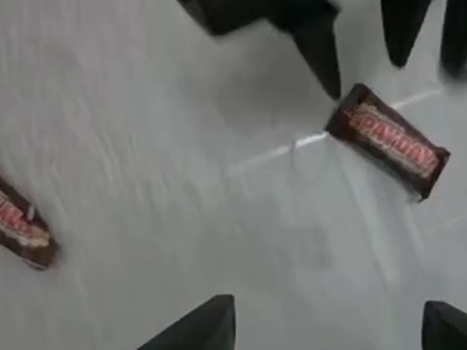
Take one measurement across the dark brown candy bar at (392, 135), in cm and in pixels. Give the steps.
Physical size ≈ 3.2 cm
Edges: (377, 159), (404, 120)
Size in the image = √((404 − 377)² + (159 − 120)²) = 47 px
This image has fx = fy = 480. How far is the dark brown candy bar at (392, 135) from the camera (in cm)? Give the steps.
Distance from the camera = focal length × physical size ÷ size in the image = 480 × 3.2 ÷ 47 = 32.7 cm
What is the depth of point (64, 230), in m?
0.34
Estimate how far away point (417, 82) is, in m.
0.35
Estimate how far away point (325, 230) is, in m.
0.35
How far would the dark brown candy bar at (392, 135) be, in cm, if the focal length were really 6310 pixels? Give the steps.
Distance from the camera = focal length × physical size ÷ size in the image = 6310 × 3.2 ÷ 47 = 429.6 cm
